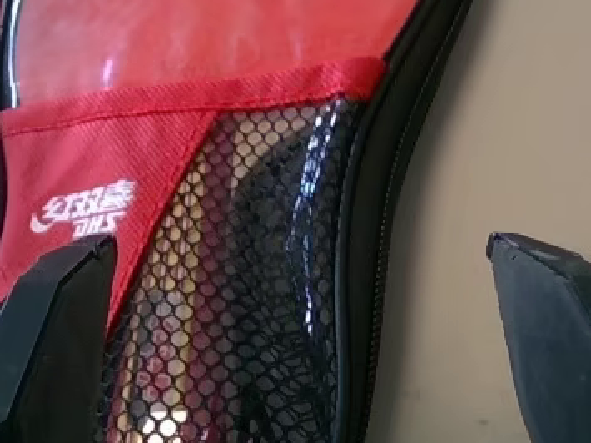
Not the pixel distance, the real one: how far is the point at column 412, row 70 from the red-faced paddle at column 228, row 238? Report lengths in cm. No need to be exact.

6 cm

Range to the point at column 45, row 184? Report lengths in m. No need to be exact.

0.19 m

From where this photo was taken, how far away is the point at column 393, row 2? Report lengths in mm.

178 mm

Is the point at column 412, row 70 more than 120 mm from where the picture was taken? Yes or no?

yes

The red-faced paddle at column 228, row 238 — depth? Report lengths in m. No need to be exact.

0.16 m

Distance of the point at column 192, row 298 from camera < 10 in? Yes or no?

yes

